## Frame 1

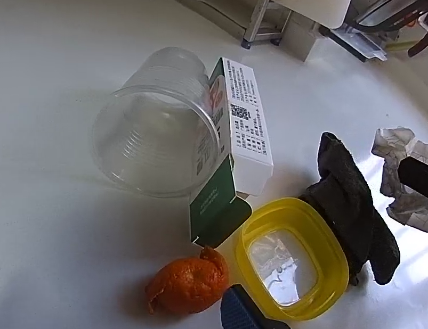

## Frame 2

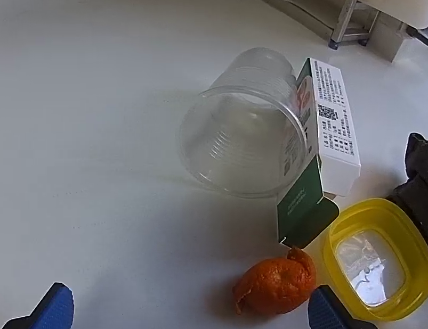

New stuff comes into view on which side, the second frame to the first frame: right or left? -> Right.
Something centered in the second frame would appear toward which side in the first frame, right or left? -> Left.
